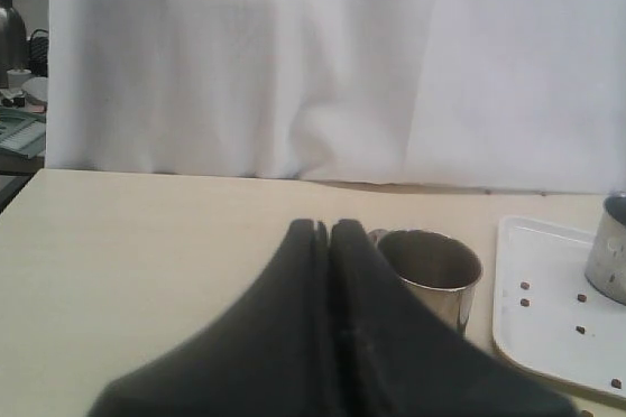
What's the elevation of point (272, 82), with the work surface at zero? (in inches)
5.1 inches.

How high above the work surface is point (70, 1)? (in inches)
7.9 inches.

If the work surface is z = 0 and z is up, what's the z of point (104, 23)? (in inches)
7.1 inches.

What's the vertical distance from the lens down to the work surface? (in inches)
12.4 inches.

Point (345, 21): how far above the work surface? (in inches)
8.2 inches.

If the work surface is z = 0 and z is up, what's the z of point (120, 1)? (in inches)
8.1 inches.

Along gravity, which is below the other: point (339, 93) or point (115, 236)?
Point (115, 236).

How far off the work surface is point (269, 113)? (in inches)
3.5 inches.

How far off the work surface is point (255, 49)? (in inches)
6.6 inches.

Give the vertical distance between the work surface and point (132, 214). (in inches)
0.0 inches.

